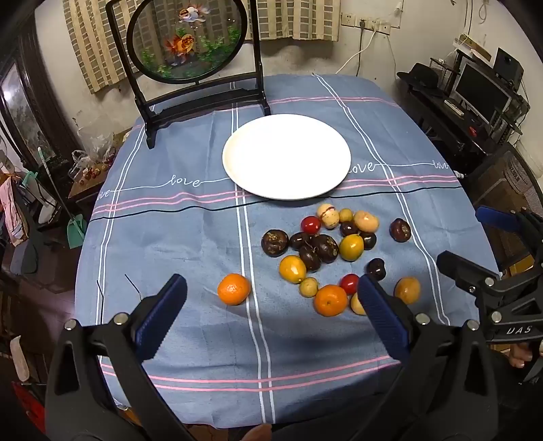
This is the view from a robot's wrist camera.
Between the white plate located at 283,156 and the dark brown round fruit located at 274,242, which one is actually smaller?
Answer: the dark brown round fruit
Work out the camera-relative left/right, up/down and forward/back move that takes the white plate located at 283,156 to the spot where the dark brown round fruit located at 274,242 is. (Unit: centimetres) No need to be exact.
Answer: 2 cm to the left, 16 cm down and 11 cm back
If the speckled tan fruit located at 366,222 stays put, which way does the white plate located at 283,156 go to reach it, right or left?
Answer: right
